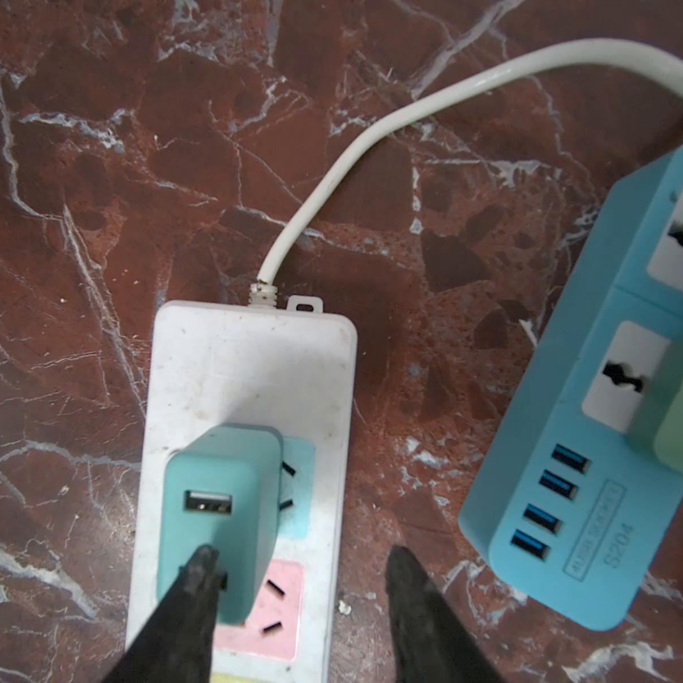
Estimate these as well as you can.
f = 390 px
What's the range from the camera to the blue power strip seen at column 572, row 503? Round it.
approximately 5 in
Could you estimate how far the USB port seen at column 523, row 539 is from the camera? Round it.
approximately 5 in
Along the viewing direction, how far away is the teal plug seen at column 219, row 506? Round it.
approximately 4 in
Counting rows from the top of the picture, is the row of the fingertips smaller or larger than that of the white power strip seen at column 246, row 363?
larger
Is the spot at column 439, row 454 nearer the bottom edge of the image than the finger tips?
no
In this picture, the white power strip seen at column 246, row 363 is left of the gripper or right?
left
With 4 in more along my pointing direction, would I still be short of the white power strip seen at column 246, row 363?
no
